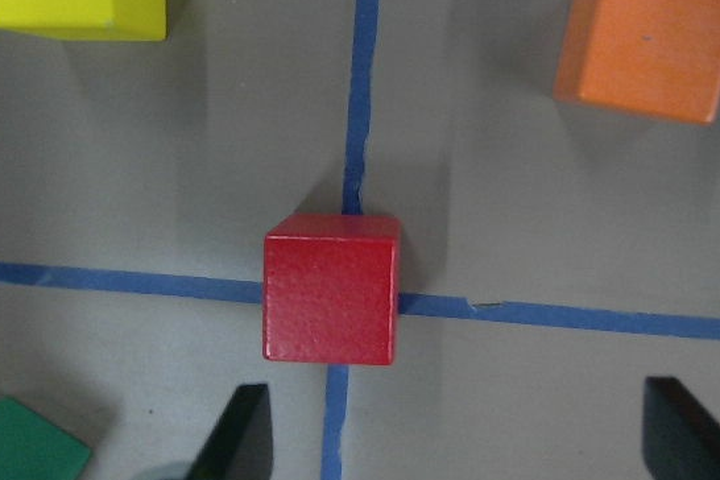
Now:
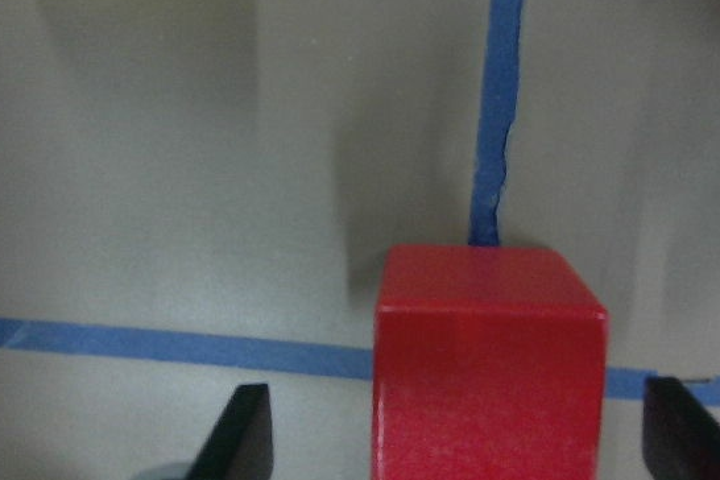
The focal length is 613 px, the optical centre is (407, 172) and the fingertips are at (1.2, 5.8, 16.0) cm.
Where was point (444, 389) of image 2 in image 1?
[303, 283]
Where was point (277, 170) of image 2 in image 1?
[219, 167]
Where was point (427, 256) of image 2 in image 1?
[311, 218]
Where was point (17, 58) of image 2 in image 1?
[55, 94]
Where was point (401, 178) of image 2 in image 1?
[298, 172]
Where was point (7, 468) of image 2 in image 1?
[32, 370]
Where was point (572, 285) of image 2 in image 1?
[389, 229]
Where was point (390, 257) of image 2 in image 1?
[288, 218]
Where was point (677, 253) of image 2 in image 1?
[475, 220]
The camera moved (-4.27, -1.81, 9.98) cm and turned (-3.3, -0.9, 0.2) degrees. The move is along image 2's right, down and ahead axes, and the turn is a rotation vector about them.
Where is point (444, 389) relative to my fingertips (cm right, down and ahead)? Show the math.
Match in image 1: (303, 283)
Lens distortion: small
With the camera's turn undone = (303, 283) rotated by (3.3, 0.9, -0.2) degrees = (314, 247)
Disparity in y = 247 - 389 = -142 px
Pixels from centre = 247 - 172 = 75 px
Depth = (focal length * move down - pixels from centre * move ahead) / disparity = (613 * (-1.81) - 75 * 9.98) / (-142) = (-1109.53 - 748.5) / (-142) = -1858.03 / (-142) = 13.1 cm
Right of the camera = (x - centre x) * depth / focal length = (444 - 407) * 13.1 / 613 = 0.8 cm
Down from the camera = (y - centre y) * depth / focal length = (389 - 172) * 13.1 / 613 = 4.6 cm
From the fingertips = (right, down, depth) - fingertips = (0.8, 4.6, 13.1) - (1.2, 5.8, 16.0) = (-0.4, -1.2, -2.9) cm
Is that point where the fingertips would close? maybe
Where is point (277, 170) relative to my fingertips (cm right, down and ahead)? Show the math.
Match in image 1: (219, 167)
Lens distortion: small
With the camera's turn undone = (219, 167) rotated by (3.3, 0.9, -0.2) degrees = (229, 132)
Disparity in x = 229 - 277 = -48 px
Pixels from centre = 229 - 407 = -178 px
Depth = (focal length * move right - pixels from centre * move ahead) / disparity = (613 * (-4.27) - (-178) * 9.98) / (-48) = (-2617.51 - (-1776.44)) / (-48) = -841.07 / (-48) = 17.5 cm
Right of the camera = (x - centre x) * depth / focal length = (277 - 407) * 17.5 / 613 = -3.7 cm
Down from the camera = (y - centre y) * depth / focal length = (170 - 172) * 17.5 / 613 = -0.1 cm
From the fingertips = (right, down, depth) - fingertips = (-3.7, -0.1, 17.5) - (1.2, 5.8, 16.0) = (-4.9, -5.9, 1.5) cm
Is that point where the fingertips would close? no
